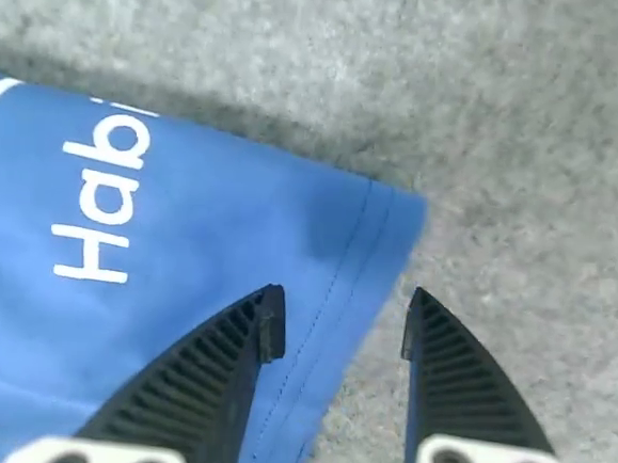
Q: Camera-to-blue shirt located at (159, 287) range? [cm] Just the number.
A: 13.6
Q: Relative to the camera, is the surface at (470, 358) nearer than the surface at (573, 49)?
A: Yep
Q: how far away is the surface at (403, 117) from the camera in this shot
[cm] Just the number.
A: 14.0
